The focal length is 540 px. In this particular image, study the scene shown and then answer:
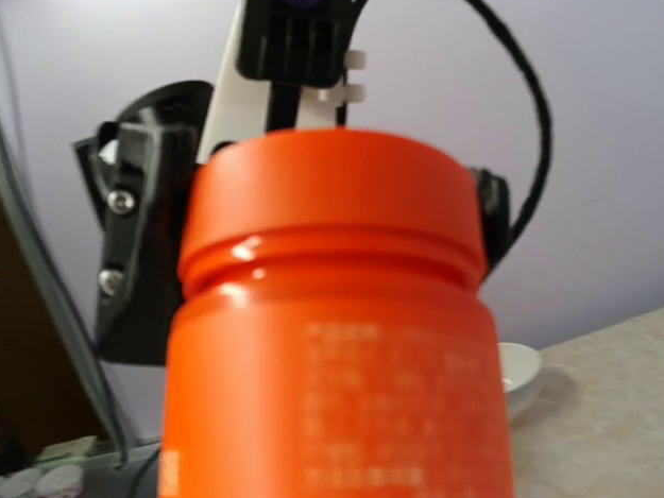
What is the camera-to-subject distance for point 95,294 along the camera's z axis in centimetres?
74.8

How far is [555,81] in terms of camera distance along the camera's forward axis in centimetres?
70.0

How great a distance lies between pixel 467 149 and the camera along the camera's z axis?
720 mm

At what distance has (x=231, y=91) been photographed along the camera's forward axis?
0.18 m

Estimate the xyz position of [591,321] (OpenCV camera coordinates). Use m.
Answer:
(0.403, 0.112, 0.790)

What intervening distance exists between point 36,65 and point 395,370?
77.1cm

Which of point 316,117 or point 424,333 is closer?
point 424,333

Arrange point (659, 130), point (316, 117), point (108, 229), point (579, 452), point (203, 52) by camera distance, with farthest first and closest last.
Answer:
point (659, 130) > point (203, 52) > point (579, 452) > point (316, 117) > point (108, 229)

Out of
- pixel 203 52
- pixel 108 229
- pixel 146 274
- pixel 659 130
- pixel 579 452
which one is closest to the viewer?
pixel 146 274

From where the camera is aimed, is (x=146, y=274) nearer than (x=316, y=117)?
Yes

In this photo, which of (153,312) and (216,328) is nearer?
(216,328)

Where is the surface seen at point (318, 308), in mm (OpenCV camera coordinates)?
(-2, 7, 62)

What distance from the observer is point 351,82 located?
0.69 metres

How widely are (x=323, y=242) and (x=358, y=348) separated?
14 millimetres

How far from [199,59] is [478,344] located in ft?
2.24

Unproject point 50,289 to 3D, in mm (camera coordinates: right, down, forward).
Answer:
(-403, 58, 721)

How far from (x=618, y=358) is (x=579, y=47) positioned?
42.8cm

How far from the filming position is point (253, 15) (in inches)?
6.31

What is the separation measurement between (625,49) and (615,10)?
0.189ft

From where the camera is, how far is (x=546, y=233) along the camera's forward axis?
0.75m

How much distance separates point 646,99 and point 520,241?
28.6cm

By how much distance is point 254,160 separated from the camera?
0.07 meters

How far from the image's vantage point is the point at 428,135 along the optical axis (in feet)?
2.34
